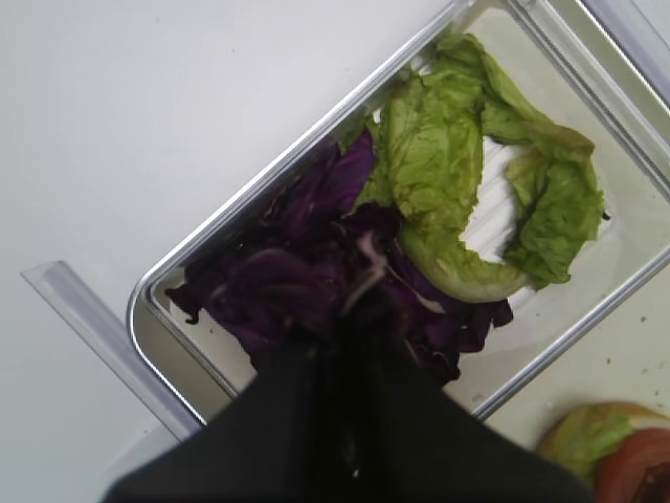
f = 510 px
farther from camera: point (295, 331) or point (250, 198)?
Answer: Point (250, 198)
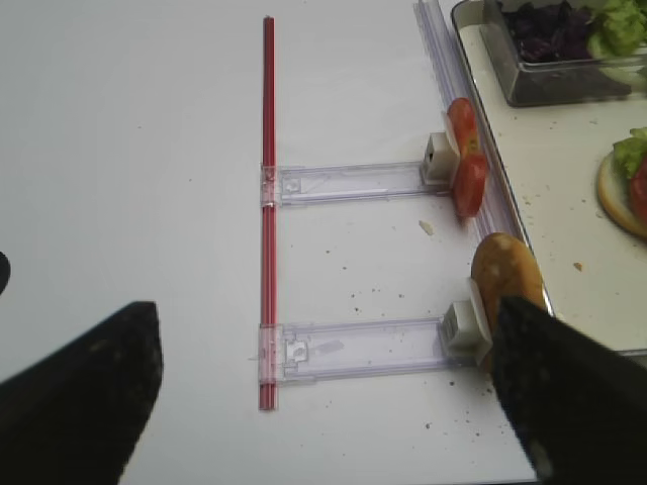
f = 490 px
farther from camera: point (76, 438) or point (48, 253)?
Answer: Point (48, 253)
